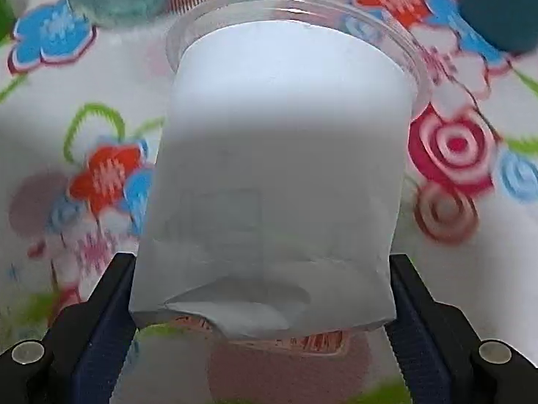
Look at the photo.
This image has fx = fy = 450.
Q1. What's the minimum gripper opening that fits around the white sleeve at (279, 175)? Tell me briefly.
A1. I'd say 60 millimeters.

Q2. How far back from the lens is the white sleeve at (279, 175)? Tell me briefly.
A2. The camera is 95 millimeters from the white sleeve at (279, 175).

